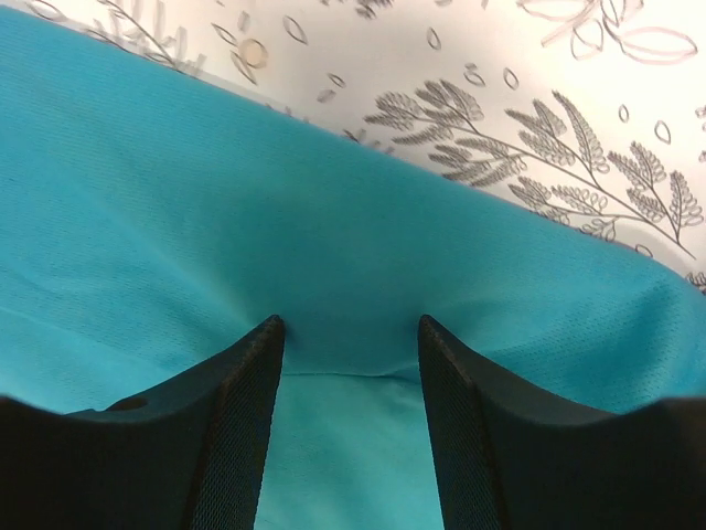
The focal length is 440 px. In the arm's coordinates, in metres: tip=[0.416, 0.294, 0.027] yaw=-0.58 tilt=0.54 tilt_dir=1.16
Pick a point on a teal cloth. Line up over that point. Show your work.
Teal cloth: pixel (174, 214)
Spot straight below the gripper: (349, 325)
Error right in the picture: about -0.056 m
Error up in the picture: about 0.038 m
Picture right, in the arm's axes = (cos(yaw), sin(yaw)) = (cos(-0.58), sin(-0.58)) = (0.836, -0.548)
Picture up, in the arm's axes = (-sin(yaw), cos(yaw)) = (0.548, 0.836)
Move = error right * picture right + error up * picture up = -0.056 * (0.836, -0.548) + 0.038 * (0.548, 0.836) = (-0.026, 0.062) m
Target = tip + move = (0.416, 0.294) + (-0.026, 0.062) = (0.390, 0.356) m
Distance to move = sqrt((-0.026)^2 + 0.062^2) = 0.067 m
Lined up before the move (within 0.02 m)? 0.067 >= 0.02, so no
